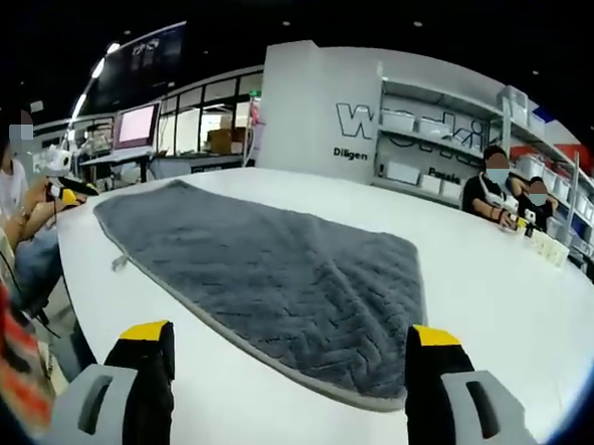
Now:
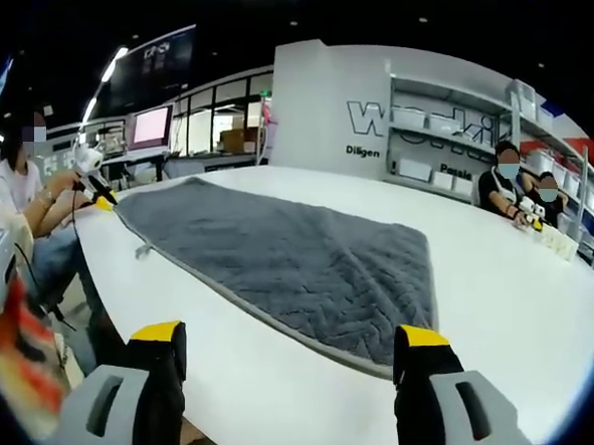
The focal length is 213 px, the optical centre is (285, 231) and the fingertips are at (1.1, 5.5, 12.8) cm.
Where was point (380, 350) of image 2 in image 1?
[367, 381]
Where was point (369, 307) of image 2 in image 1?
[355, 333]
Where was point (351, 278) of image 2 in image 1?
[336, 299]
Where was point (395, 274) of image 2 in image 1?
[384, 294]
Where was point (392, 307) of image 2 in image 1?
[381, 332]
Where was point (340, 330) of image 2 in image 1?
[323, 361]
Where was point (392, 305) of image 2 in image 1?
[381, 330]
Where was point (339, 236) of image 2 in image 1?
[324, 248]
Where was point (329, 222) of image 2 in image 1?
[314, 232]
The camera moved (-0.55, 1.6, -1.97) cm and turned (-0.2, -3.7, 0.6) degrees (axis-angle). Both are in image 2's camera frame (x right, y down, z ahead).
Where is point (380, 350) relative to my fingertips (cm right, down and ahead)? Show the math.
Same point in image 1: (367, 381)
Lens distortion: too large to triangulate
Depth by eye ≈ 13.6 cm
Right of the camera ≈ 7.4 cm
Down from the camera ≈ 9.3 cm
From the fingertips = (right, down, depth) - fingertips = (7.4, 9.3, 13.6) - (1.1, 5.5, 12.8) = (6.3, 3.8, 0.8) cm
Between the fingers? no
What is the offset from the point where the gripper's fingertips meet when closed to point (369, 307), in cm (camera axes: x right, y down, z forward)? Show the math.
Same point in image 1: (355, 333)
Lens distortion: too large to triangulate
Depth by eye ≈ 17.8 cm
Right of the camera ≈ 7.8 cm
Down from the camera ≈ 7.1 cm
From the fingertips = (right, down, depth) - fingertips = (7.8, 7.1, 17.8) - (1.1, 5.5, 12.8) = (6.7, 1.6, 5.0) cm
Between the fingers? no
